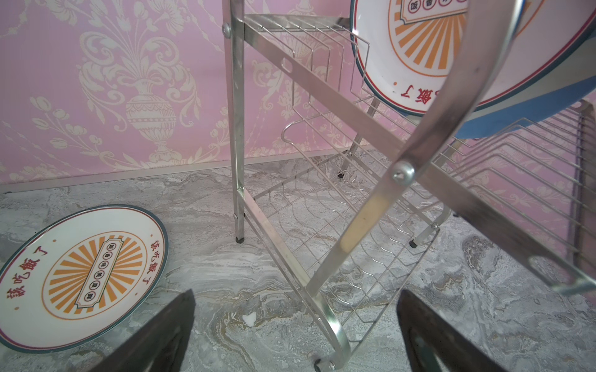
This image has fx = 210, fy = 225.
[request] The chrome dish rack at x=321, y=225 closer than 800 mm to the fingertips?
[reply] yes
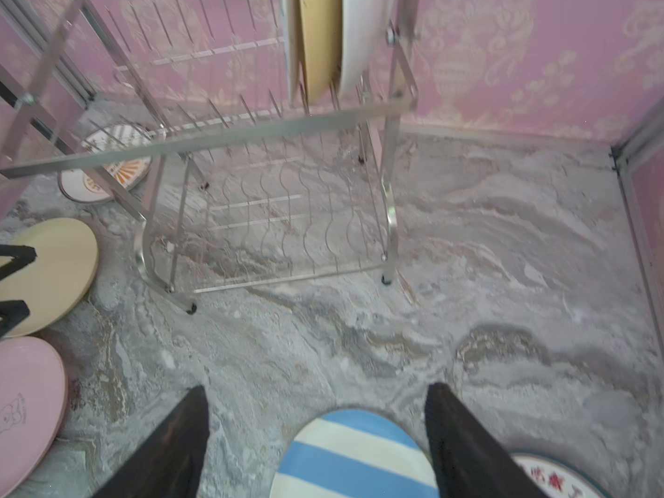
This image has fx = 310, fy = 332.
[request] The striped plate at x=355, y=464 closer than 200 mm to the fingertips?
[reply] no
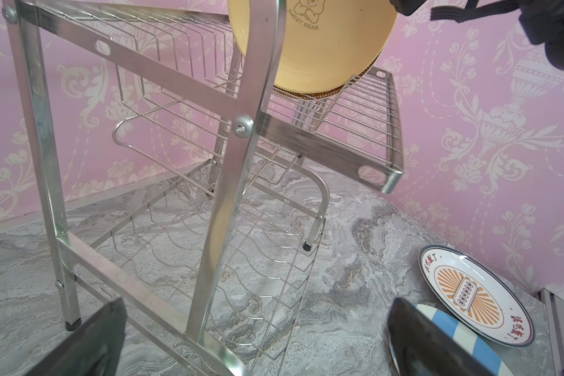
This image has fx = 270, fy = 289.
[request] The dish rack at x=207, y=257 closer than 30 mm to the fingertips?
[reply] no
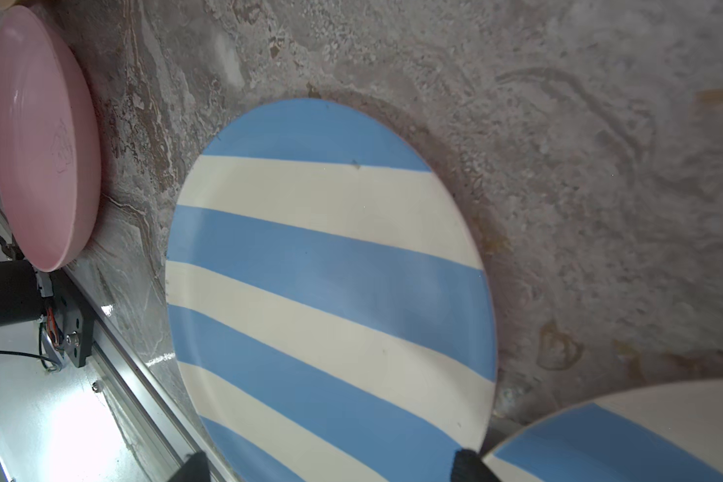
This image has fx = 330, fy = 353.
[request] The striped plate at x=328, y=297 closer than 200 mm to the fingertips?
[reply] yes
